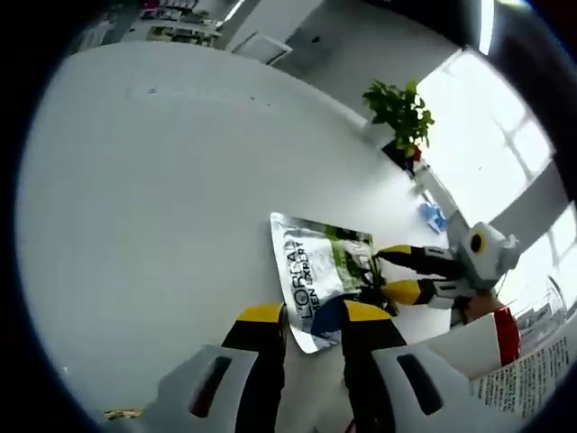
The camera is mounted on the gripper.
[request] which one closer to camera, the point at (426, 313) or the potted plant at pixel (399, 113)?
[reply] the point at (426, 313)
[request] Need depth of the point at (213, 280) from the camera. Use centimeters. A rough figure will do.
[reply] roughly 11 cm
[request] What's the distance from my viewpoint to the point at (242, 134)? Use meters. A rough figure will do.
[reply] roughly 0.22 m
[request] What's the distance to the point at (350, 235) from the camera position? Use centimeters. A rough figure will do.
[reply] roughly 22 cm
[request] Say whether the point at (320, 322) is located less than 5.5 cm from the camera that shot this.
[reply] no
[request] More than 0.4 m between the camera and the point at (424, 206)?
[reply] yes
